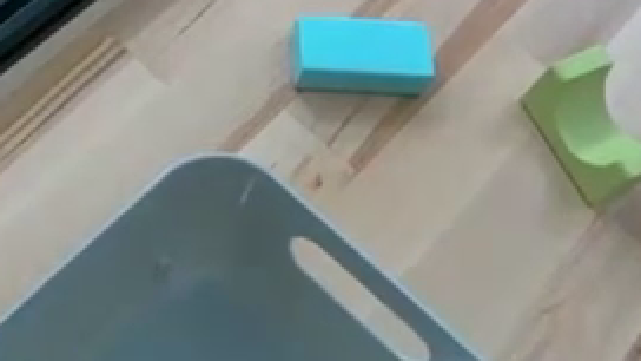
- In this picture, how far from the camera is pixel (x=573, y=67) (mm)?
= 364
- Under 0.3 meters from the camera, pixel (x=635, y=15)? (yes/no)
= No
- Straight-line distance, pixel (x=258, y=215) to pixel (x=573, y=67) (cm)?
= 17.9
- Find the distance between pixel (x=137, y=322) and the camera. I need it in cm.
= 28.4
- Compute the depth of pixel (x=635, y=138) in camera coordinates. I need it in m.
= 0.393
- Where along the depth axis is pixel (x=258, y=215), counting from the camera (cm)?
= 25.5
